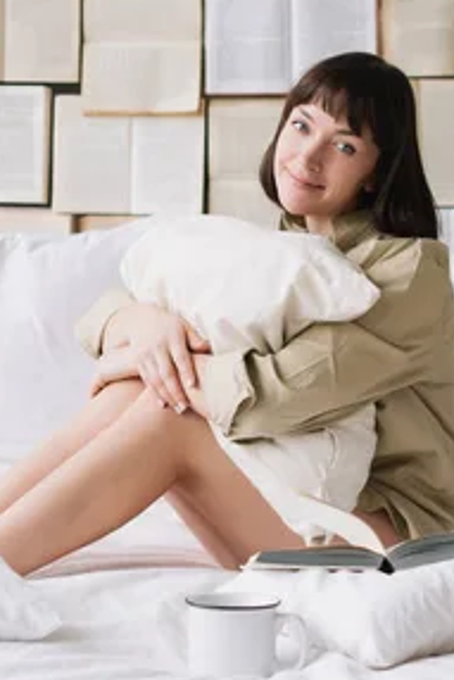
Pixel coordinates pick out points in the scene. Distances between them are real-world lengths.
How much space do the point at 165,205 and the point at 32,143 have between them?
246 millimetres

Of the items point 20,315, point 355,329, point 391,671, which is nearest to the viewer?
point 391,671

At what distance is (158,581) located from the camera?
1.69 meters

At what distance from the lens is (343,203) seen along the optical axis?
2032 millimetres

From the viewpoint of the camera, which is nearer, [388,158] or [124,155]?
[388,158]

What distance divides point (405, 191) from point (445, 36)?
1.58ft

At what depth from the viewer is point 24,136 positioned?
2419mm

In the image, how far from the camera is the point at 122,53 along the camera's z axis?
2403 mm

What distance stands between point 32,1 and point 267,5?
0.40 metres

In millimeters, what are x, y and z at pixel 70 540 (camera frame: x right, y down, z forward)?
(-175, 223, 1668)

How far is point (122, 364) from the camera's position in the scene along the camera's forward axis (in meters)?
1.84

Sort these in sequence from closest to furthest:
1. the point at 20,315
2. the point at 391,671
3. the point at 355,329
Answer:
the point at 391,671 → the point at 355,329 → the point at 20,315

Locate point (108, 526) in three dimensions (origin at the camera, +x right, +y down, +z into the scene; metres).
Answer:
(-0.13, 0.21, 1.70)

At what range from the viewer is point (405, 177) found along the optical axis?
6.59ft

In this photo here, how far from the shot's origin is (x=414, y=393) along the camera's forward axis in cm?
187

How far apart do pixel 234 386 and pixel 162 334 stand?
5.6 inches

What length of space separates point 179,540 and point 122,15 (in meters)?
0.95

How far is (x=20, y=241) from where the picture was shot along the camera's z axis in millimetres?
2250

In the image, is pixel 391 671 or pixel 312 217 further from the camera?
pixel 312 217

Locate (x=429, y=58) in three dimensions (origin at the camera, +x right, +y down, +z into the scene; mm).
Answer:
(336, -469, 2373)

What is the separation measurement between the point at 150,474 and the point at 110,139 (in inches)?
34.0

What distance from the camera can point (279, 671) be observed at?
1.28 metres

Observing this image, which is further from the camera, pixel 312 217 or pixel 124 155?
pixel 124 155
